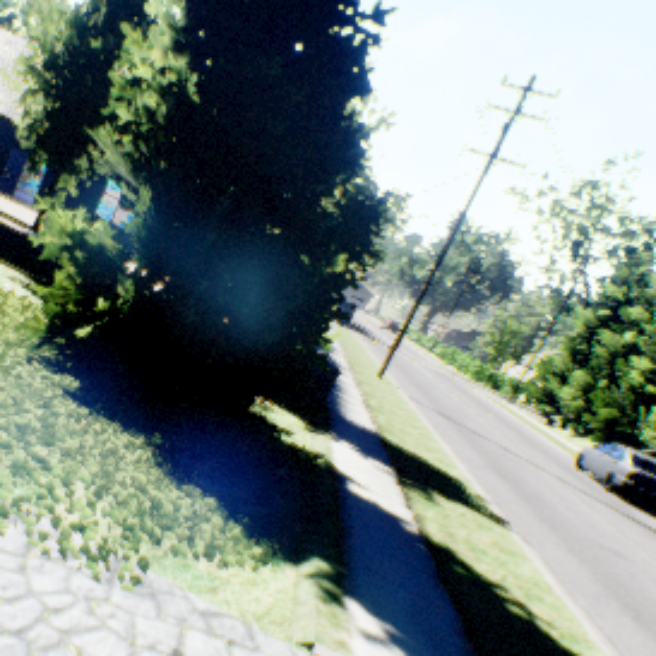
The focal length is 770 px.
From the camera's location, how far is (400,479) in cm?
1317

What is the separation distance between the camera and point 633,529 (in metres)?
22.3

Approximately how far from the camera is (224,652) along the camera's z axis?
16.6ft

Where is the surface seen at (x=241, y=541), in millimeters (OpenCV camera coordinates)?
(-823, 1966, 7010)

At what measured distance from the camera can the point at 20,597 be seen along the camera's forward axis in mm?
4347

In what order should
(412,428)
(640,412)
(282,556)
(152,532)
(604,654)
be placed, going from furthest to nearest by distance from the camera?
(640,412) → (412,428) → (604,654) → (282,556) → (152,532)

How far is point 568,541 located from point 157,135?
1082cm

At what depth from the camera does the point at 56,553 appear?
16.6ft

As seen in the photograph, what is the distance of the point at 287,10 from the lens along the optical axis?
11342 mm

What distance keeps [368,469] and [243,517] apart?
17.2 feet

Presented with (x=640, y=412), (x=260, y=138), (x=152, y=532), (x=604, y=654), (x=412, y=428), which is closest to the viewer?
(x=152, y=532)

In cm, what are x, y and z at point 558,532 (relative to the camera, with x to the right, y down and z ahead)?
(428, 401, 1631)

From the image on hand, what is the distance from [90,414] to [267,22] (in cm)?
618

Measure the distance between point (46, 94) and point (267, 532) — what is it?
13.0 meters

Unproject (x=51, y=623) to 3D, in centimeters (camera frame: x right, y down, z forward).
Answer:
(-163, 176, 427)

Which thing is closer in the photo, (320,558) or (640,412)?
(320,558)

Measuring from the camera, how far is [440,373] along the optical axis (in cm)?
6042

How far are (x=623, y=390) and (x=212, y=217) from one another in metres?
39.9

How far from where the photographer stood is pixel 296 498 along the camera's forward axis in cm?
944

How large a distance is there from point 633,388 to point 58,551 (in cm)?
4302

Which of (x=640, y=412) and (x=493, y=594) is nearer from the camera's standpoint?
(x=493, y=594)

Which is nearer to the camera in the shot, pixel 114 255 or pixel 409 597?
pixel 409 597

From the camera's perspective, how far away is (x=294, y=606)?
6.33 meters
